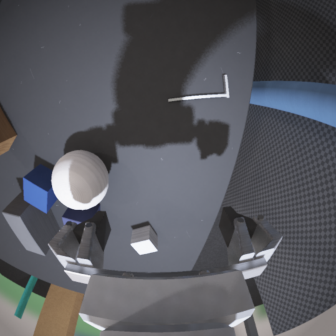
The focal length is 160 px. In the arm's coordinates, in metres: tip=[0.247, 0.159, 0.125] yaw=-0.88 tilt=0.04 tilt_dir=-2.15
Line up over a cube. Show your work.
Cube: pixel (144, 240)
Where the gripper would land: (162, 174)
Error right in the image ~ -0.026 m
Error up in the image ~ -0.078 m
Image right, in the arm's axes = (cos(yaw), sin(yaw)) = (cos(-0.88), sin(-0.88)) = (0.637, -0.771)
Image up, in the arm's axes = (-sin(yaw), cos(yaw)) = (0.771, 0.637)
Move = error right * image right + error up * image up = -0.026 * (0.637, -0.771) + (-0.078) * (0.771, 0.637) = (-0.077, -0.030) m
Target = tip + move = (0.247, 0.159) + (-0.077, -0.030) = (0.170, 0.129) m
Length of the move = sqrt((-0.077)**2 + (-0.030)**2) = 0.083 m
Lined up before the move (within 0.02 m)? 0.083 >= 0.02, so no
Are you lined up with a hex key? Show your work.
Hex key: pixel (204, 95)
Where the gripper would land: (162, 174)
Error right in the image ~ 0.041 m
Error up in the image ~ 0.079 m
Image right, in the arm's axes = (cos(yaw), sin(yaw)) = (cos(-0.88), sin(-0.88)) = (0.637, -0.771)
Image up, in the arm's axes = (-sin(yaw), cos(yaw)) = (0.771, 0.637)
Move = error right * image right + error up * image up = 0.041 * (0.637, -0.771) + 0.079 * (0.771, 0.637) = (0.087, 0.019) m
Target = tip + move = (0.247, 0.159) + (0.087, 0.019) = (0.334, 0.178) m
Length of the move = sqrt(0.087**2 + 0.019**2) = 0.089 m
Lined up (within 0.02 m)? 0.089 >= 0.02, so no
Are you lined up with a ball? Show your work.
Ball: pixel (80, 179)
Where the gripper would land: (162, 174)
Error right in the image ~ -0.066 m
Error up in the image ~ 0.024 m (as if seen from straight overhead; perspective puts the point's pixel below the landing spot)
Image right, in the arm's axes = (cos(yaw), sin(yaw)) = (cos(-0.88), sin(-0.88)) = (0.637, -0.771)
Image up, in the arm's axes = (-sin(yaw), cos(yaw)) = (0.771, 0.637)
Move = error right * image right + error up * image up = -0.066 * (0.637, -0.771) + 0.024 * (0.771, 0.637) = (-0.024, 0.066) m
Target = tip + move = (0.247, 0.159) + (-0.024, 0.066) = (0.223, 0.225) m
Length of the move = sqrt((-0.024)**2 + 0.066**2) = 0.070 m
Lined up (within 0.02 m)? 0.070 >= 0.02, so no
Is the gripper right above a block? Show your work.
Block: pixel (39, 188)
Where the gripper would land: (162, 174)
Error right in the image ~ -0.131 m
Error up in the image ~ 0.007 m (as if seen from straight overhead; perspective puts the point's pixel below the landing spot)
Image right, in the arm's axes = (cos(yaw), sin(yaw)) = (cos(-0.88), sin(-0.88)) = (0.637, -0.771)
Image up, in the arm's axes = (-sin(yaw), cos(yaw)) = (0.771, 0.637)
Move = error right * image right + error up * image up = -0.131 * (0.637, -0.771) + 0.007 * (0.771, 0.637) = (-0.078, 0.105) m
Target = tip + move = (0.247, 0.159) + (-0.078, 0.105) = (0.169, 0.264) m
Length of the move = sqrt((-0.078)**2 + 0.105**2) = 0.131 m
Lined up (within 0.02 m)? 0.131 >= 0.02, so no
